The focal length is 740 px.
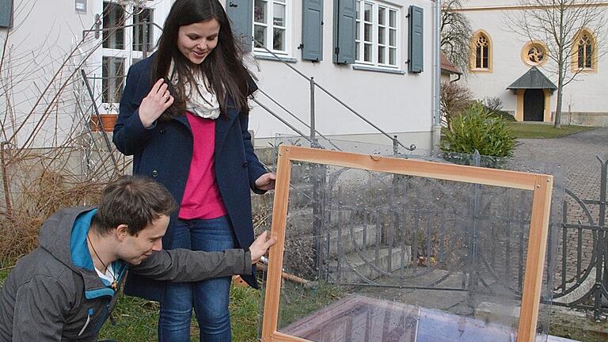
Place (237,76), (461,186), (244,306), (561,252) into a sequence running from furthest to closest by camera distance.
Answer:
1. (561,252)
2. (244,306)
3. (237,76)
4. (461,186)

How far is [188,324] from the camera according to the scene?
271cm

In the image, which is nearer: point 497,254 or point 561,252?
point 497,254

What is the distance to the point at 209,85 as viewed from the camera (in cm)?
266

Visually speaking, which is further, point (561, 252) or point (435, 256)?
point (561, 252)

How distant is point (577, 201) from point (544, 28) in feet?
97.6

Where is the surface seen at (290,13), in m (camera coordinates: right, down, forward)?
(-0.19, -2.33, 10.85)

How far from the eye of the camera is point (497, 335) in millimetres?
2352

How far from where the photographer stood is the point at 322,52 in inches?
450

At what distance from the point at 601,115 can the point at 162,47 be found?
34452mm

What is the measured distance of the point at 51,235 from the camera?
2.27 metres

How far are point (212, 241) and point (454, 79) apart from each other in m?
31.7

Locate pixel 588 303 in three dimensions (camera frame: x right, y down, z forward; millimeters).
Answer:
(2183, 1017, 5652)

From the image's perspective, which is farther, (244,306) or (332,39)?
(332,39)

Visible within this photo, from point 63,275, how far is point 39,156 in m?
3.35

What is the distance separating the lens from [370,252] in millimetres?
2723

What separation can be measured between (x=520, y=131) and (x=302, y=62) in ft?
64.5

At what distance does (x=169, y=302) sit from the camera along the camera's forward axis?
8.78 feet

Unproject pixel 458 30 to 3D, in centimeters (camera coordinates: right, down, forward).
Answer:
(704, -639, 3350)

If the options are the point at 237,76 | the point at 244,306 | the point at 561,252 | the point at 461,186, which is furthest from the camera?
the point at 561,252

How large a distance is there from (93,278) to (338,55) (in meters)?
9.81

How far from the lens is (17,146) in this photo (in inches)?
220

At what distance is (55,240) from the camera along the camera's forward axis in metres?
2.26
